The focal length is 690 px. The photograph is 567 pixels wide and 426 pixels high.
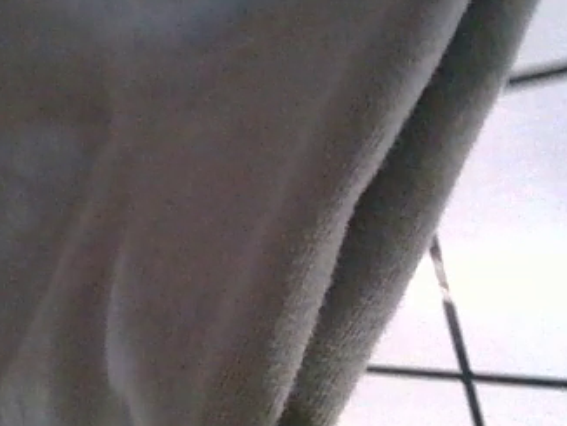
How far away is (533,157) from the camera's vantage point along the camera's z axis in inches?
8.22

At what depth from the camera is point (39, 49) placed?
0.228m

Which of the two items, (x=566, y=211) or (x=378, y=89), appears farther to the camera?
(x=566, y=211)

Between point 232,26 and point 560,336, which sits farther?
point 560,336

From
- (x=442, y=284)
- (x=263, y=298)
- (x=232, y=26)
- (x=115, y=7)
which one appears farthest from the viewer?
(x=442, y=284)

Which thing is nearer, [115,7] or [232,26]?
[232,26]

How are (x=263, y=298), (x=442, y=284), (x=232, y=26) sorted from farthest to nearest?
1. (x=442, y=284)
2. (x=232, y=26)
3. (x=263, y=298)

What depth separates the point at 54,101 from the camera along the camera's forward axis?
21.9 cm

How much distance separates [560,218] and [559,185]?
1.0 cm

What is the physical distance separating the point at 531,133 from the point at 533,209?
2.3cm

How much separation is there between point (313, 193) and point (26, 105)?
0.155 m

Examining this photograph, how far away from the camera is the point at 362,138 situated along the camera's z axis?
10.4cm

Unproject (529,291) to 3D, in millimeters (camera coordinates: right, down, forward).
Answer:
(76, 25, 225)

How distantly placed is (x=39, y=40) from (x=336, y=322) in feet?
0.566

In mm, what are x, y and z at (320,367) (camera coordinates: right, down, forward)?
(5, 23, 101)

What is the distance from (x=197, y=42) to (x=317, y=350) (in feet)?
0.407

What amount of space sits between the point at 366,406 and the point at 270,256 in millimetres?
205

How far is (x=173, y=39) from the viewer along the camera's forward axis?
205mm

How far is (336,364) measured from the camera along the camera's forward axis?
0.102m

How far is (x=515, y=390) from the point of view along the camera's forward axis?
0.243 meters

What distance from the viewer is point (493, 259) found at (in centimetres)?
22.8

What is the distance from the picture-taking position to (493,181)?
8.59 inches

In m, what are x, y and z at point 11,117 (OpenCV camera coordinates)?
(-0.090, -0.032, 0.222)
